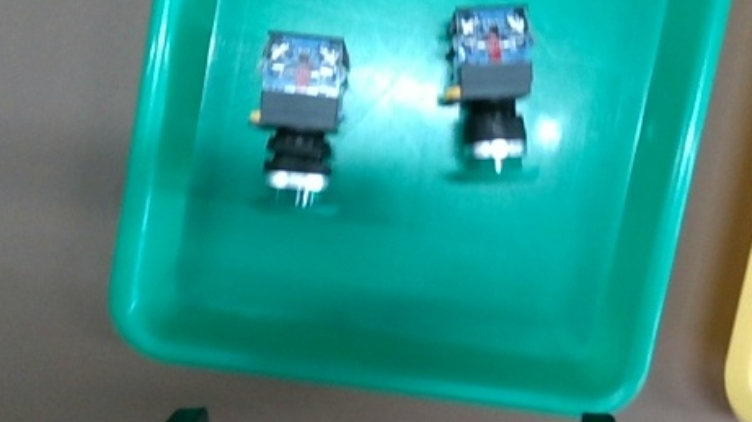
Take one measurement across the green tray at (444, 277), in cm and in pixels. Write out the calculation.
Real span ≈ 25.0 cm
Edges: (150, 36), (701, 119)
Span in pixels = sqrt((701 - 150)^2 + (119 - 36)^2) = 557 px
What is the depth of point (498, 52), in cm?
27.8
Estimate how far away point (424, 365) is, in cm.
30.3
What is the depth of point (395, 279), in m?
0.312
